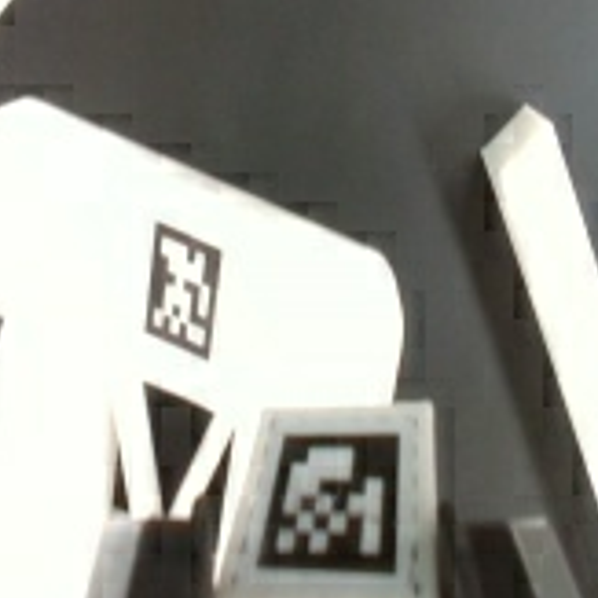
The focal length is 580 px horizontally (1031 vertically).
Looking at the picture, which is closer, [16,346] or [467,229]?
[16,346]

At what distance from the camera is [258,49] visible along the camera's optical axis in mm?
243

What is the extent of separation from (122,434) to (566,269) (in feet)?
0.543

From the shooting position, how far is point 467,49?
23.9cm

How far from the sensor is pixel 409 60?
24.1 centimetres

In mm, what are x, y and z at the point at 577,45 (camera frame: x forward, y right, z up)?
(237, 113, 58)

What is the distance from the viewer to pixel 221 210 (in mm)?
169

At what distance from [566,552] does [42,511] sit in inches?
8.88

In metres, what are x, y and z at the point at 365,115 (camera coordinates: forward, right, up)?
(0.246, 0.028, 0.044)

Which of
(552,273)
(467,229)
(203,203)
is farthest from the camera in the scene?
(467,229)

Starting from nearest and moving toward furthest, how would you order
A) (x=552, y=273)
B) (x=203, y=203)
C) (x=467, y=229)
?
(x=203, y=203), (x=552, y=273), (x=467, y=229)

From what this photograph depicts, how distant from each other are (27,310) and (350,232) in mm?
134

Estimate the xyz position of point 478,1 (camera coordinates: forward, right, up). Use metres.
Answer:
(0.236, 0.073, 0.068)

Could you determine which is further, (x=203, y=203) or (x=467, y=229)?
(x=467, y=229)

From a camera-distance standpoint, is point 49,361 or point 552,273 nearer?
point 49,361

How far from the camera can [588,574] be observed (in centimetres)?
27.5

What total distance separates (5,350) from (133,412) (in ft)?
0.126

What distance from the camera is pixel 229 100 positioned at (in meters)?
0.247

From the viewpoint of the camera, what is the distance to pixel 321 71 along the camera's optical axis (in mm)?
243

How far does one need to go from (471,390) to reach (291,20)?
0.122 metres

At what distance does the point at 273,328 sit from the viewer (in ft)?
0.555

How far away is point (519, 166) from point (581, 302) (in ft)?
0.130

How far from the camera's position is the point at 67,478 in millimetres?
170
